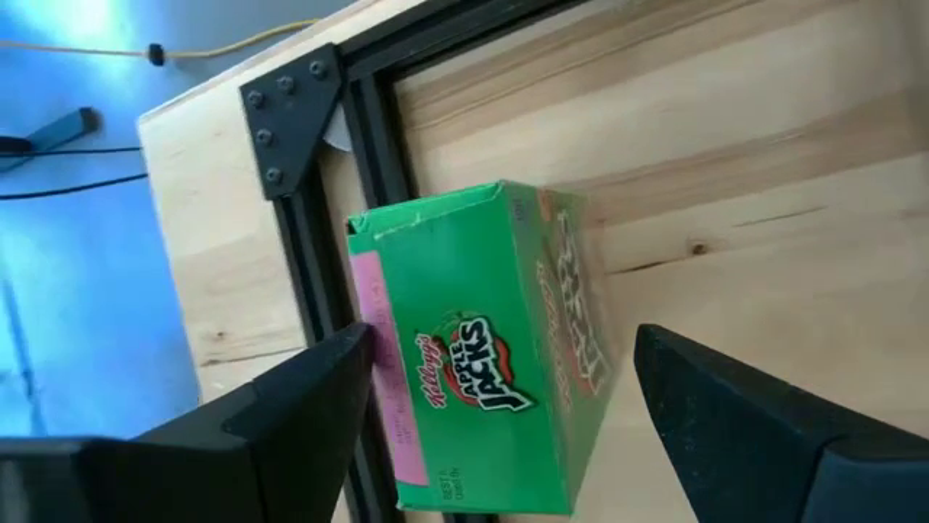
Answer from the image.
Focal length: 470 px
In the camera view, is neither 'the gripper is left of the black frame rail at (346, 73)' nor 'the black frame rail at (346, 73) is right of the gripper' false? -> no
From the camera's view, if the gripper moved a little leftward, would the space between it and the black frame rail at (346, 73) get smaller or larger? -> smaller
